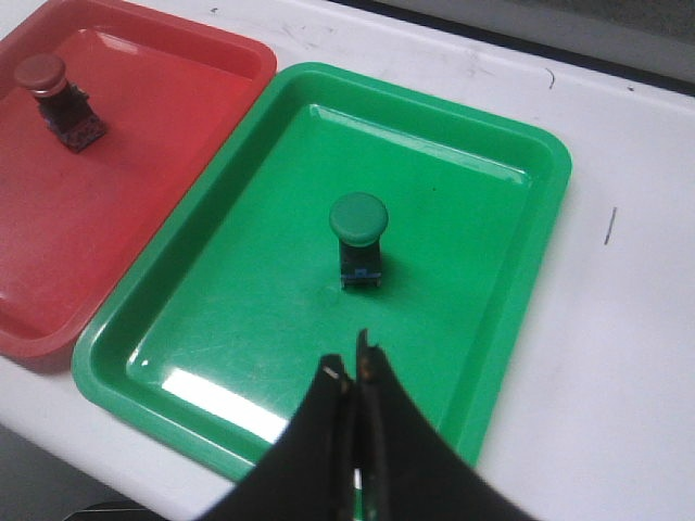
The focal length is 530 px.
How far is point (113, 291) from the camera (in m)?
0.367
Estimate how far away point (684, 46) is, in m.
0.456
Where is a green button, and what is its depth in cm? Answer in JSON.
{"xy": [358, 214], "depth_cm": 33.7}
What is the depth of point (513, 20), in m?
0.505
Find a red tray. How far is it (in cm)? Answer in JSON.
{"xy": [172, 81], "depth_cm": 50.8}
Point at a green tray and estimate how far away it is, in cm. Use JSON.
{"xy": [206, 342], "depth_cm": 37.6}
